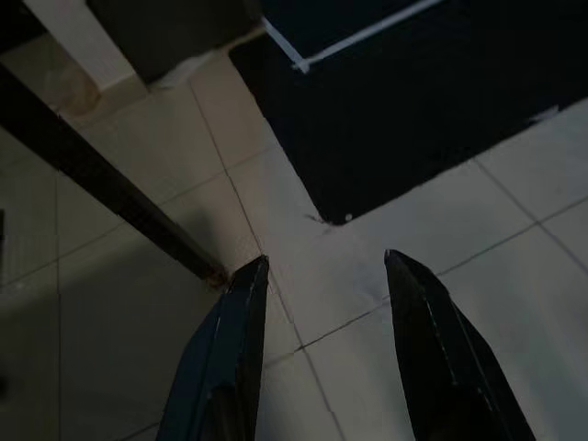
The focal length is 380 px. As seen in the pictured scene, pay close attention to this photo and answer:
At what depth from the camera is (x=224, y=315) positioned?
0.267 ft

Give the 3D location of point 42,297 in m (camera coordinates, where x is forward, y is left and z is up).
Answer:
(0.943, 0.647, -0.202)

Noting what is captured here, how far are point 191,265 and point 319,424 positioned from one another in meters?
0.38

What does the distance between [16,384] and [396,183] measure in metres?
0.97

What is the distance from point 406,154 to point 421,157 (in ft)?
0.12

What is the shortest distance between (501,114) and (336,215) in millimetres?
472

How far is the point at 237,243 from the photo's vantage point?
90.1cm

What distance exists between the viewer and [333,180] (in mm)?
927

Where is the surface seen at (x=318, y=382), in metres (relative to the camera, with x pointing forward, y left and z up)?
(0.688, -0.036, -0.303)

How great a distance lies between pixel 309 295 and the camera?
2.577ft

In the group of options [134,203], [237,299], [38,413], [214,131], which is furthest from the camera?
[214,131]

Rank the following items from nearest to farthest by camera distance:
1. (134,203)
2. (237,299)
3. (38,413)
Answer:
(237,299)
(134,203)
(38,413)

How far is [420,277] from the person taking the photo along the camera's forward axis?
9.1 cm

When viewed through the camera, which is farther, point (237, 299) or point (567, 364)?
point (567, 364)

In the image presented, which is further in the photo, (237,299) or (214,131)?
(214,131)

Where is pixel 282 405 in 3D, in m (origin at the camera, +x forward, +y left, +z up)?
(0.682, 0.030, -0.342)

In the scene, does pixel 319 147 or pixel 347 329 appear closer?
pixel 347 329

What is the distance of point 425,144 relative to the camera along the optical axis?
915mm

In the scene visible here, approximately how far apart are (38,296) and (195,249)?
0.52 m

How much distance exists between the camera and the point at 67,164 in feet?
1.54

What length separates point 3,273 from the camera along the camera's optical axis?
3.346ft

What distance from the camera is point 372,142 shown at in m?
0.96
